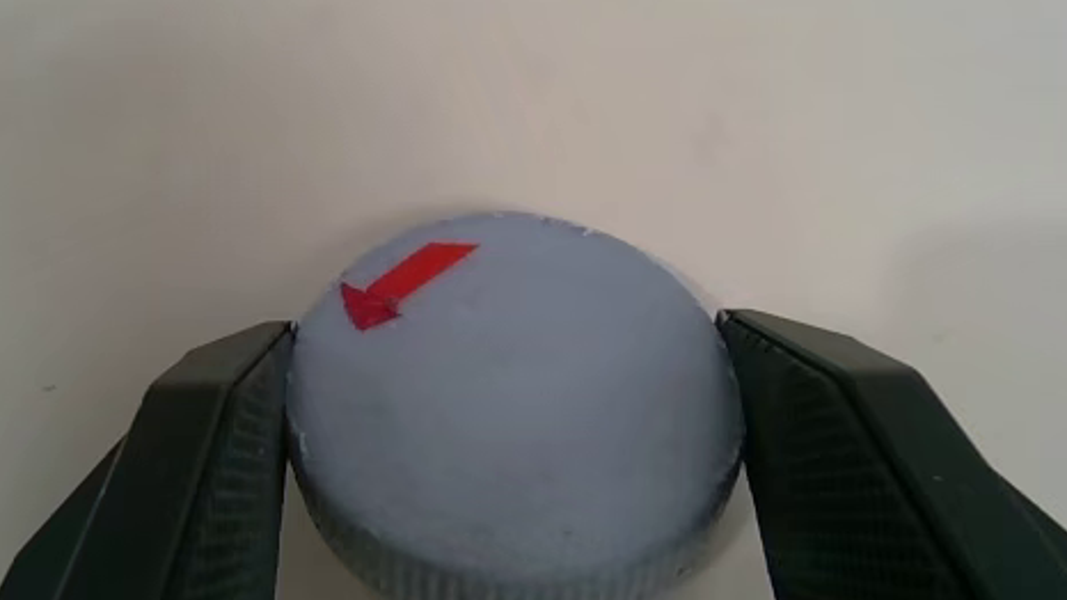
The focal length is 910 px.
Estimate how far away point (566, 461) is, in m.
0.084
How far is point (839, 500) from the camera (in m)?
0.071
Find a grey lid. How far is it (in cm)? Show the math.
Position in the image: (516, 413)
Edges: (289, 422), (743, 422)
Size in pixels = 743 - 289 = 454 px
Actual size ≈ 4.5 cm
Distance = focal length · actual size / size in pixels = 910 · 4.5 / 454 = 9.0 cm
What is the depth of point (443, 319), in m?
0.094
